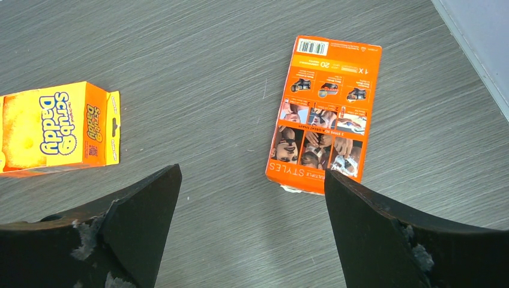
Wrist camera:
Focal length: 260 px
**Question:** The Scrub Daddy box near x=60, y=119 to the left of the fingertips?
**Answer:** yes

**Question:** in the photo, which way should the gripper shift sideways to get in line with the orange printed box near x=324, y=117?
**Answer:** right

**Question:** Would the gripper's fingertips stop short of the Scrub Daddy box near x=60, y=119 on a forward move of 12 inches?
**Answer:** no

